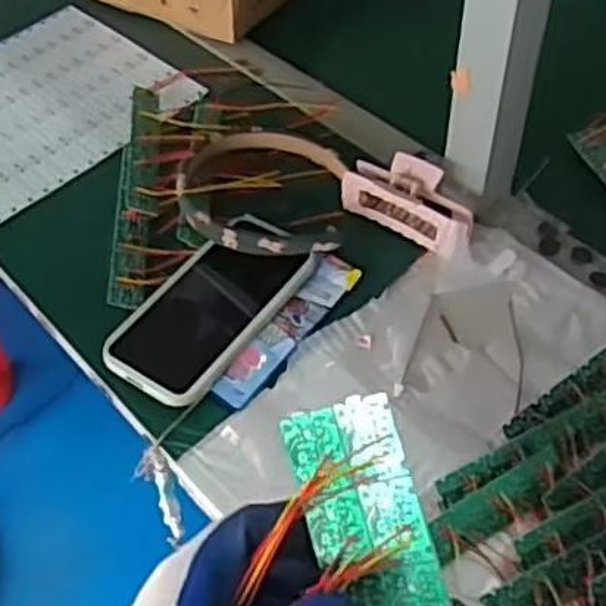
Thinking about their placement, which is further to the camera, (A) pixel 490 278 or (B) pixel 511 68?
(A) pixel 490 278

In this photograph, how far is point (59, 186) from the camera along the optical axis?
28.61 inches

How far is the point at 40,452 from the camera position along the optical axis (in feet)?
4.341

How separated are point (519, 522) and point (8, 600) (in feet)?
3.174

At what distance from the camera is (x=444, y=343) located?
0.600 metres

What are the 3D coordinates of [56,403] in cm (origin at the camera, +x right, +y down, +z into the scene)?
(-39.9, 16.3, 137.3)

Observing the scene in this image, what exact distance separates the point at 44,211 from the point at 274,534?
1.461 ft

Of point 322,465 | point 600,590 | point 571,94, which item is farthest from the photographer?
point 571,94

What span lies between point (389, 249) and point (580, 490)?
0.751 ft

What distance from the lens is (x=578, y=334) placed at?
59.8cm

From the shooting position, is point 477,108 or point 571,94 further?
point 571,94

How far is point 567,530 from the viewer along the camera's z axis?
0.499m

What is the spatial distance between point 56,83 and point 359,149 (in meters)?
0.308

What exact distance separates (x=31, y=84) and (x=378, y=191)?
1.261 feet

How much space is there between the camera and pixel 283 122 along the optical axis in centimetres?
75.4

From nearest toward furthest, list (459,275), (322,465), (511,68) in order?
(322,465), (511,68), (459,275)

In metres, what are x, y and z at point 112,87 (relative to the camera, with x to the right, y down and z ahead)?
(-0.183, -0.207, 0.799)

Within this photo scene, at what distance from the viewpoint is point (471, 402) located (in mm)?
575

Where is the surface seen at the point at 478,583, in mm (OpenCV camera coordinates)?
(99, 158, 498)

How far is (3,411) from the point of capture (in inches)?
55.15

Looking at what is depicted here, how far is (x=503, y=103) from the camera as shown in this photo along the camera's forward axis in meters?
0.588

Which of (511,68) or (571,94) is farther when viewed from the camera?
(571,94)

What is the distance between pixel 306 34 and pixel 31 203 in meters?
0.387
